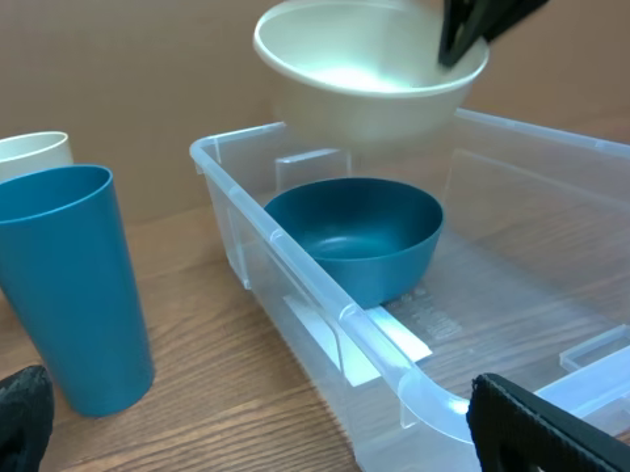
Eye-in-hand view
### Assuming x increases rightward, does the dark blue tall cup at pixel (42,222) have a larger x-coordinate than the image's centre pixel?
no

### In the camera's view, would moving the gripper a little to the left bring it sideways nearer to the dark blue tall cup at pixel (42,222)?
yes

